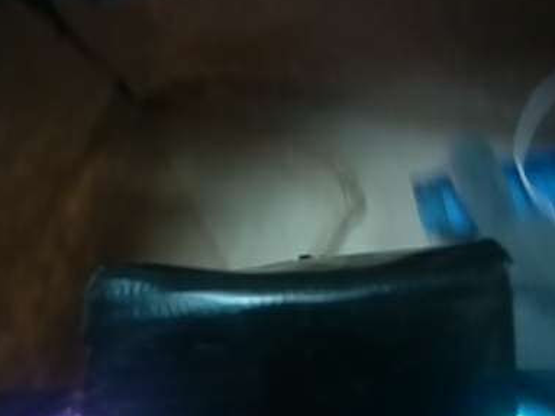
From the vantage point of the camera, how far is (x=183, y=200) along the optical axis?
0.589 feet

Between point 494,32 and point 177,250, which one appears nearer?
point 494,32

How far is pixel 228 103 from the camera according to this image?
0.18 m

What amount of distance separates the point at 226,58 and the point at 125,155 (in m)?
0.05

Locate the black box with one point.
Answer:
(300,405)

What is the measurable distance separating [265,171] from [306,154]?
1.6 centimetres

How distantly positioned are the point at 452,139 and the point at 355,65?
4.2 centimetres

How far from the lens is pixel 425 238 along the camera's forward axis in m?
0.16

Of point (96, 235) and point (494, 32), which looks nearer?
point (494, 32)

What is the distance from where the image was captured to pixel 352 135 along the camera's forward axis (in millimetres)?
175

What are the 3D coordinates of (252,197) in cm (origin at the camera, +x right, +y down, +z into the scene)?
(-0.9, -0.4, 17.6)

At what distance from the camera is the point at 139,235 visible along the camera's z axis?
17.9 cm

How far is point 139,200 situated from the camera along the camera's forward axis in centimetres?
18.2

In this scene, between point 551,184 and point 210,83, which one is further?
point 210,83

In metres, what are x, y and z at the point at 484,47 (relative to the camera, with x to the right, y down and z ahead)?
(0.062, -0.048, 0.144)

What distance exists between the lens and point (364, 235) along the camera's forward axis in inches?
6.60

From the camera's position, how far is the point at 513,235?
136 mm

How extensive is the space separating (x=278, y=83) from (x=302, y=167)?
3.1 cm
